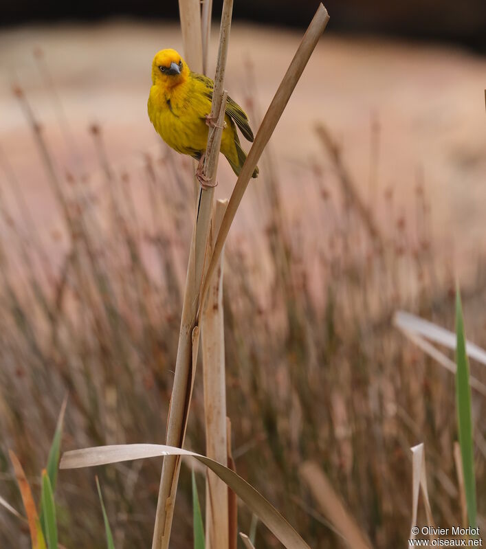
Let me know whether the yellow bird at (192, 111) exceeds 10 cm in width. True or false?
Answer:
false
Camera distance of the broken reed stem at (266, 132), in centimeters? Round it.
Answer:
approx. 85 cm
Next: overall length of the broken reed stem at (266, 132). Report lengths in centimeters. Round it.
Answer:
approx. 28 cm
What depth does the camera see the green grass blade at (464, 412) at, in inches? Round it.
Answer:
approx. 40 in
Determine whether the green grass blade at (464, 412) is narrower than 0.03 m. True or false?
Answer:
true
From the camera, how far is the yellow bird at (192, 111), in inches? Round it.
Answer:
approx. 36 in
